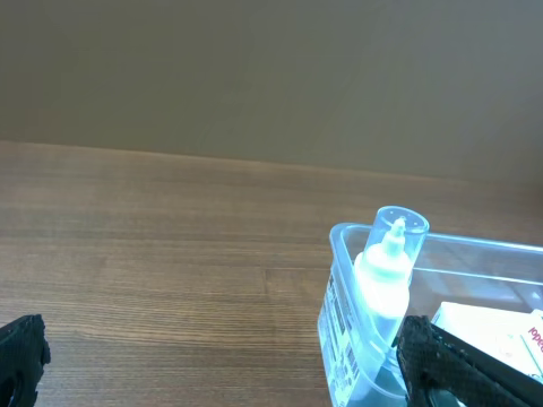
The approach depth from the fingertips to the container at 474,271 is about 17.9 cm.
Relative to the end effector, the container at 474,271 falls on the right.
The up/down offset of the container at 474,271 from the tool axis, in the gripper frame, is 11.3 cm down.
